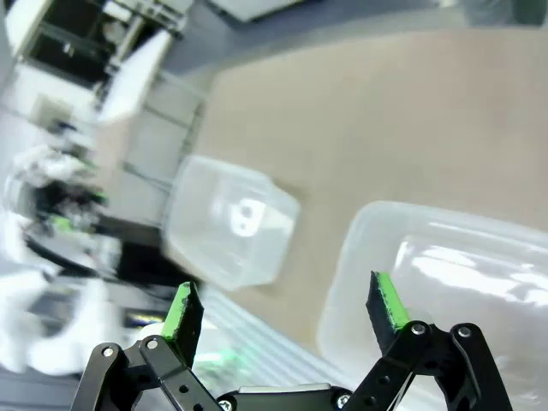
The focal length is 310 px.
Operator: Which one is more distant from the lens: the point at <298, 187> or the point at <432, 88>?
Robot: It's the point at <298, 187>.
Operator: Work out how far the point at <294, 229> is from the camera's viewpoint. [inches]
Robot: The point at <294, 229> sits about 22.8 inches away.
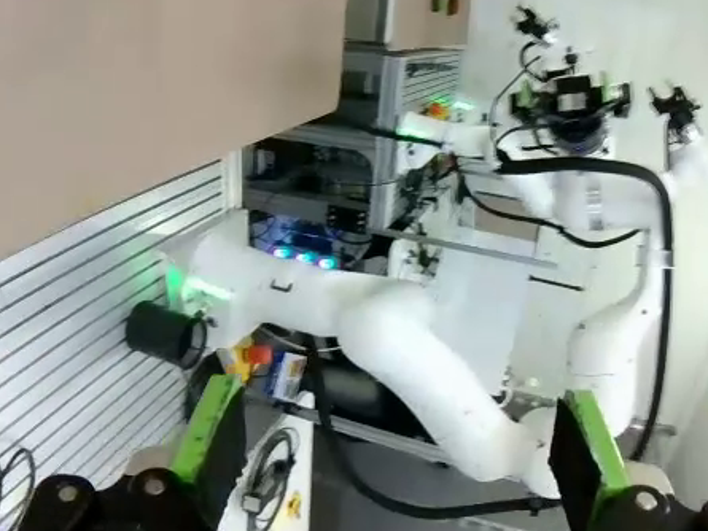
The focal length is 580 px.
Operator: Which one is more distant from the lens: the point at <688, 62> or the point at <62, 426>?
Robot: It's the point at <688, 62>.
Operator: Work out how far the point at <699, 73> is from the camera's viewpoint. [inches]
Robot: The point at <699, 73> sits about 82.7 inches away.
